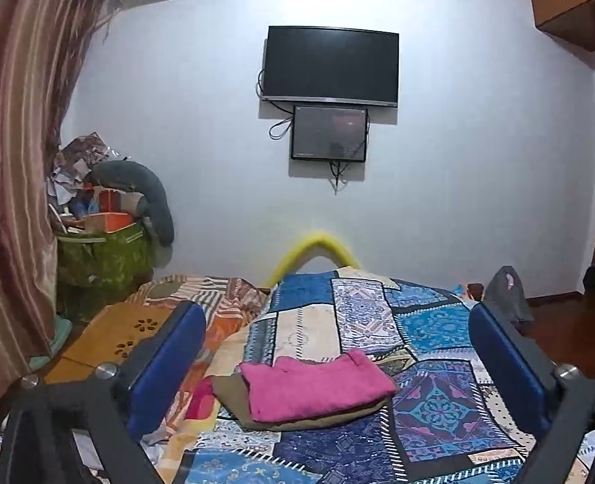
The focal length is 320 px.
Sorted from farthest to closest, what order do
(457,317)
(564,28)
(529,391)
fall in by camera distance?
(564,28)
(457,317)
(529,391)

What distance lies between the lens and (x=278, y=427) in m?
0.50

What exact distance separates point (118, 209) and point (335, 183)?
48.38 inches

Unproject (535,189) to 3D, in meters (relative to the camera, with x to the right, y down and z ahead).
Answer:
(1.582, -0.324, 1.688)

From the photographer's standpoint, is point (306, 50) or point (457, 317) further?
point (306, 50)

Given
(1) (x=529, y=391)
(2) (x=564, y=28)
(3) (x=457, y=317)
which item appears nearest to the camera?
(1) (x=529, y=391)

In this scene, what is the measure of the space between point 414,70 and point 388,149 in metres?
0.51

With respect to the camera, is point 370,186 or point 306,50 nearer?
point 306,50

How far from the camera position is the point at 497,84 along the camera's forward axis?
5.026ft

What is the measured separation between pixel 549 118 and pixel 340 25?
1544mm

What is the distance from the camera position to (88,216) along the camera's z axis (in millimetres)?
1424

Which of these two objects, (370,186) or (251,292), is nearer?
(251,292)

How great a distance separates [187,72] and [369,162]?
1.21m

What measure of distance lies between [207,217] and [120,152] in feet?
2.40

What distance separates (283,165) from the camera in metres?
1.73

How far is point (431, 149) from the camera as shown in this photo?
1668mm

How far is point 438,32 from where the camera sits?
1477 millimetres

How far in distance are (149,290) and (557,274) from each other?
2646 millimetres

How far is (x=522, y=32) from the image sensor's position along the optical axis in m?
1.41

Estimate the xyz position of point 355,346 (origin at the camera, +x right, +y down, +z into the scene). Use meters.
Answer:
(0.147, 0.276, 0.799)

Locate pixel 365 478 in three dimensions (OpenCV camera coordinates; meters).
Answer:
(0.081, 0.331, 0.347)

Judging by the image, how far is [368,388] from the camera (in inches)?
21.62

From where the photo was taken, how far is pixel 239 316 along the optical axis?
3.721 feet
